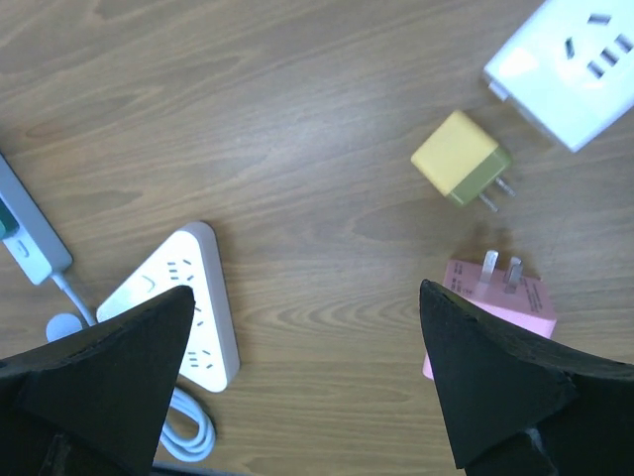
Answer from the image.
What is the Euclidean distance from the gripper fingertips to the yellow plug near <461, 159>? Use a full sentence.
The yellow plug near <461, 159> lies roughly 13.3 centimeters from the fingertips.

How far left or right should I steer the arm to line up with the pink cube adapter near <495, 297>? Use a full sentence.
The TCP must translate sideways to align with the pink cube adapter near <495, 297>, by 10.4 centimeters right.

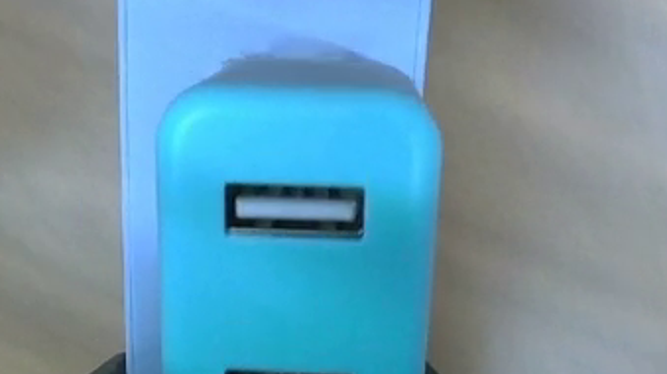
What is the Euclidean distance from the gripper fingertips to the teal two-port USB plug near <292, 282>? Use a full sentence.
The teal two-port USB plug near <292, 282> lies roughly 6.1 centimeters from the fingertips.

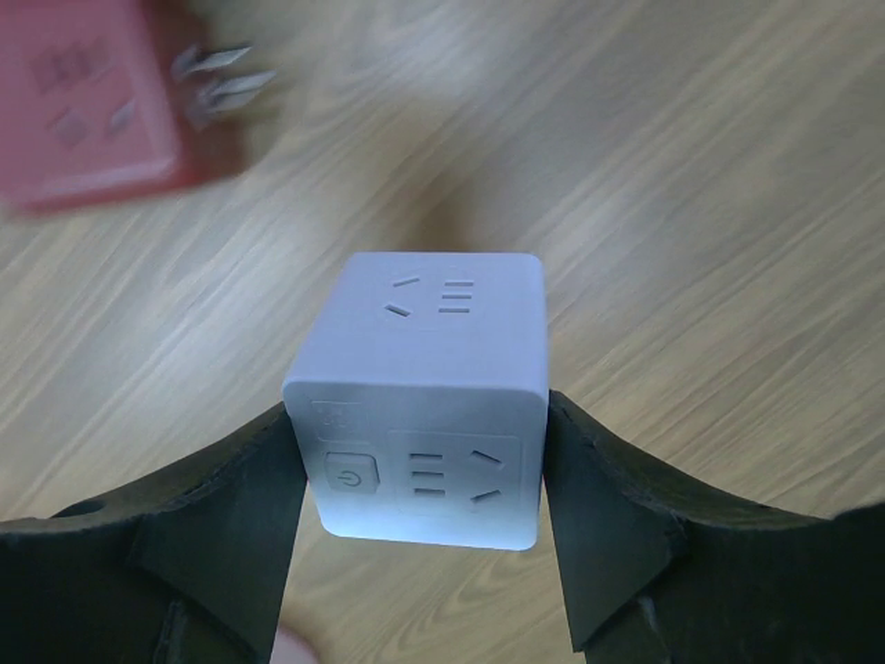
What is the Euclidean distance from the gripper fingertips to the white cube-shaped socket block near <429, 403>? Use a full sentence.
The white cube-shaped socket block near <429, 403> lies roughly 3.5 centimeters from the fingertips.

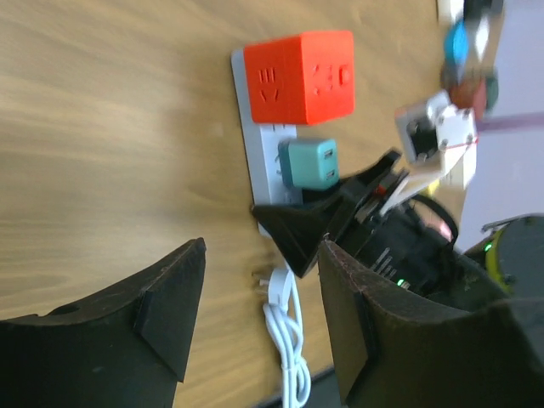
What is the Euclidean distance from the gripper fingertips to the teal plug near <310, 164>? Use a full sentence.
The teal plug near <310, 164> lies roughly 13.8 centimeters from the fingertips.

